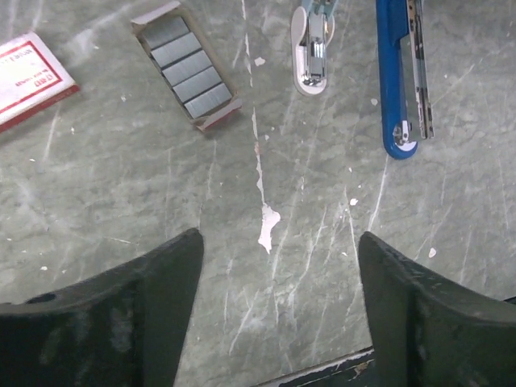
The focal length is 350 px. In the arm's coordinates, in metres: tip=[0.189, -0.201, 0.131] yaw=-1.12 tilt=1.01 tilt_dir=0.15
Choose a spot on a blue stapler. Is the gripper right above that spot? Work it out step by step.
Blue stapler: pixel (406, 109)
Where the gripper would land: (213, 225)
Error right in the picture ≈ 0.168 m
Error up in the picture ≈ 0.106 m
Picture right, in the arm's axes = (cos(yaw), sin(yaw)) = (cos(-1.12), sin(-1.12)) = (0.436, -0.900)
Picture up, in the arm's axes = (-sin(yaw), cos(yaw)) = (0.900, 0.436)
Move = error right × picture right + error up × picture up = 0.168 × (0.436, -0.900) + 0.106 × (0.900, 0.436) = (0.169, -0.105) m
New position = tip + move = (0.189, -0.201) + (0.169, -0.105) = (0.358, -0.306) m
Distance to move = √(0.169² + (-0.105)²) = 0.199 m
Lined up (within 0.02 m)? 0.199 ≥ 0.02, so no
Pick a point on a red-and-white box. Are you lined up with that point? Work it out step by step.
Red-and-white box: pixel (34, 82)
Where the gripper would land: (213, 225)
Error right in the picture ≈ -0.112 m
Error up in the picture ≈ 0.084 m
Picture right, in the arm's axes = (cos(yaw), sin(yaw)) = (cos(-1.12), sin(-1.12)) = (0.436, -0.900)
Picture up, in the arm's axes = (-sin(yaw), cos(yaw)) = (0.900, 0.436)
Move = error right × picture right + error up × picture up = -0.112 × (0.436, -0.900) + 0.084 × (0.900, 0.436) = (0.027, 0.137) m
New position = tip + move = (0.189, -0.201) + (0.027, 0.137) = (0.216, -0.064) m
Distance to move = √(0.027² + 0.137²) = 0.140 m
Lined up (within 0.02 m)? 0.140 ≥ 0.02, so no
